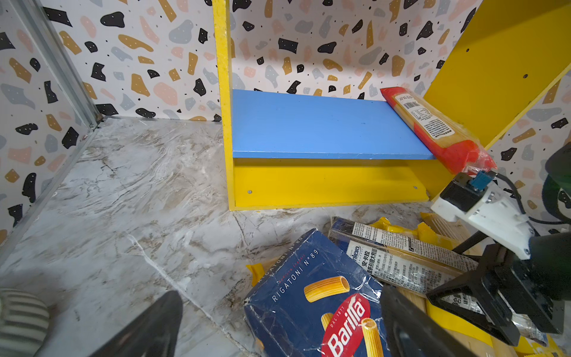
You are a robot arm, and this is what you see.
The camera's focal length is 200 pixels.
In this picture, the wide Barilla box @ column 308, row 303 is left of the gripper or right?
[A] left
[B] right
B
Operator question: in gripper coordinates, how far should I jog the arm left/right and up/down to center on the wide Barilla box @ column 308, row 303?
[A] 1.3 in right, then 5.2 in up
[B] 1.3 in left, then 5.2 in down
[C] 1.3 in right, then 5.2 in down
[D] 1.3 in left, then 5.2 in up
C
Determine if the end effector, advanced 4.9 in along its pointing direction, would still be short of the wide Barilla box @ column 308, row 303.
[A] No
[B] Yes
A
